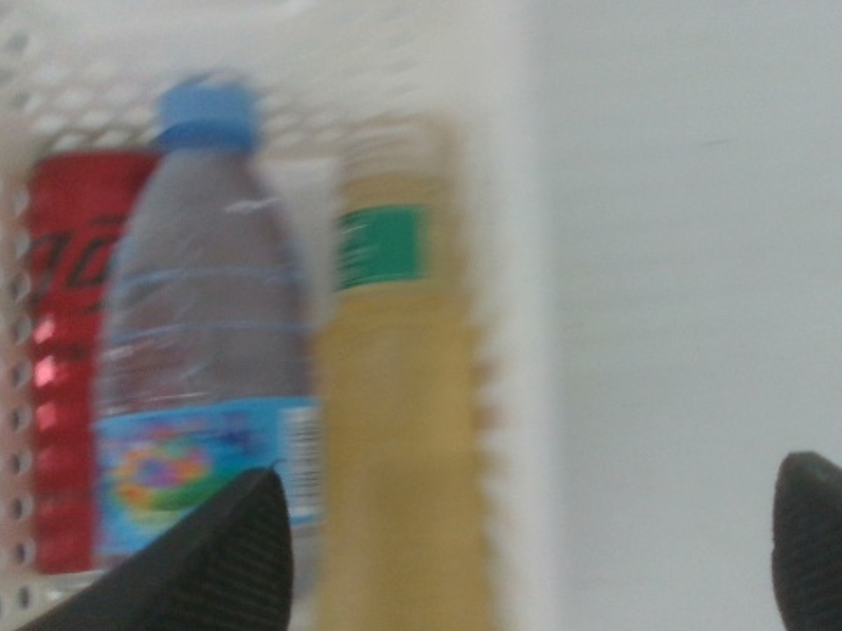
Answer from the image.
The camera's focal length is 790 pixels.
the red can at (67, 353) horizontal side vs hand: left
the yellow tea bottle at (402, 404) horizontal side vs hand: left
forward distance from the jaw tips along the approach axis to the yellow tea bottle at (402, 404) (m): 0.132
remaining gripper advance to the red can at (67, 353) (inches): 6.4
